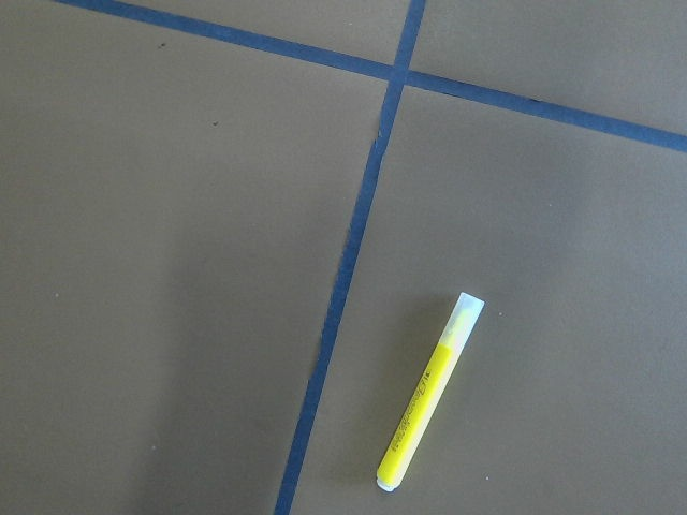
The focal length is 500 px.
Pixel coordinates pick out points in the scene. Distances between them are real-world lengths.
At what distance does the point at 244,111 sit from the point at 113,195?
0.105 m

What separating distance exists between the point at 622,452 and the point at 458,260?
0.159 m

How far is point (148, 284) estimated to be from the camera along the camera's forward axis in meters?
0.331

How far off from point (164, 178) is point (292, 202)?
0.087m

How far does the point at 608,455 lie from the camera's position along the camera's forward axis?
0.315 meters

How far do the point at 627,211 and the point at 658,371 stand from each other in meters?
0.103

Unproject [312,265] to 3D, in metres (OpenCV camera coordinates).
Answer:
(-0.021, 0.006, 0.326)

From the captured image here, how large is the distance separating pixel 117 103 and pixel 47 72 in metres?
0.054

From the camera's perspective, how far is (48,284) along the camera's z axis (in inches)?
13.17

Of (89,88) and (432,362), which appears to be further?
(89,88)

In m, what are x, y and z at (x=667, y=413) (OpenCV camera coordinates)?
(0.204, 0.100, 0.313)

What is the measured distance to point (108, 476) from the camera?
1.085 feet

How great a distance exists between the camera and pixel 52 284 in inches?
13.16

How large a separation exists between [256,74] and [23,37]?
0.164 m

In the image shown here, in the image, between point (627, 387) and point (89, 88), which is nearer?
point (627, 387)

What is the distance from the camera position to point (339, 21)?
1.073 ft

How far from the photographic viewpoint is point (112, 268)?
333 mm

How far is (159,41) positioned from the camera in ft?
1.092

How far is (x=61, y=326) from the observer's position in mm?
334

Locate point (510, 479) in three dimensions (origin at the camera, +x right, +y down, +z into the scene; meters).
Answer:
(0.106, 0.143, 0.317)

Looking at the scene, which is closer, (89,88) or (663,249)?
(663,249)
